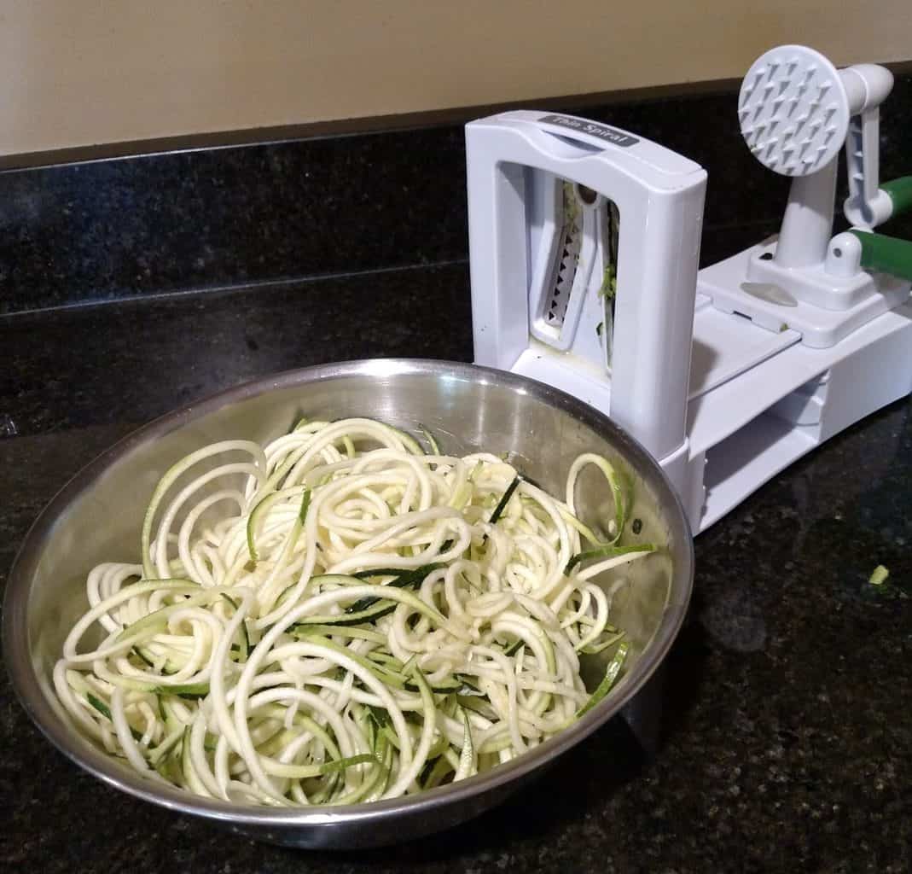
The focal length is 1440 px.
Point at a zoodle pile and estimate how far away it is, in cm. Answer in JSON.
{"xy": [345, 619], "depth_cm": 57.8}
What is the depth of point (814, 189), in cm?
72.2
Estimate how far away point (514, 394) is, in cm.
65.1
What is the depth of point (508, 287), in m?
0.67
